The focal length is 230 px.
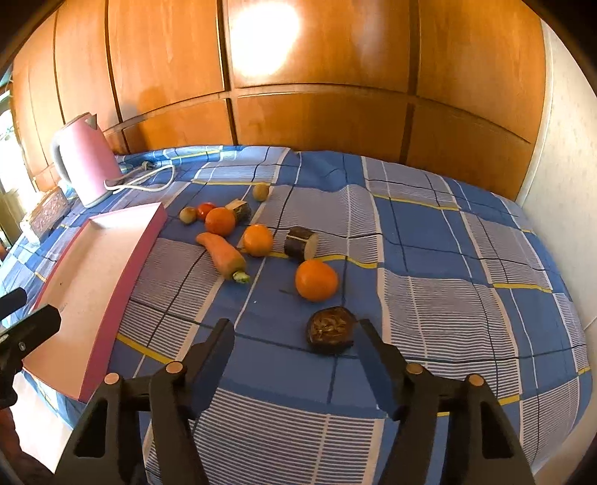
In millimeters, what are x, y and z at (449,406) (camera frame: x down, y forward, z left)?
(53, 56, -56)

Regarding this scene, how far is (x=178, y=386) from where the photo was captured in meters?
0.064

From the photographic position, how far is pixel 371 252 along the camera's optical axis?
0.251 metres

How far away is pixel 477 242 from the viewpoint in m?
0.268

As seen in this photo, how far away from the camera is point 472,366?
14.8cm

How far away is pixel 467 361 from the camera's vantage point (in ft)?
0.502

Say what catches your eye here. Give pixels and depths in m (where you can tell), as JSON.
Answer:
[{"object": "tomato", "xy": [205, 210]}, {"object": "dark round slice", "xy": [331, 329], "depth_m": 0.172}, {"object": "carrot", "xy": [224, 256], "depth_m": 0.231}]

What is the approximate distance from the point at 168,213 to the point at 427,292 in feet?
1.271

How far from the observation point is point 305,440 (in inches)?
5.05

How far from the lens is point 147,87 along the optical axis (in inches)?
14.76

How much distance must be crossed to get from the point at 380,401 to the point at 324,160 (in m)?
0.419

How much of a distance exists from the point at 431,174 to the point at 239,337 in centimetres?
46.1

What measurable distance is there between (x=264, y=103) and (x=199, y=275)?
0.394m

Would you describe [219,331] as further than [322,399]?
No

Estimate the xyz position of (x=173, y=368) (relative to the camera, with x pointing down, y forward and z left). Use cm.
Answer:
(4.0, 6.9, 4.4)

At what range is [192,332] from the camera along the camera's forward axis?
19.2 centimetres

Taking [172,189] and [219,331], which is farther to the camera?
[172,189]

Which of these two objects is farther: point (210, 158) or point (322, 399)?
point (210, 158)
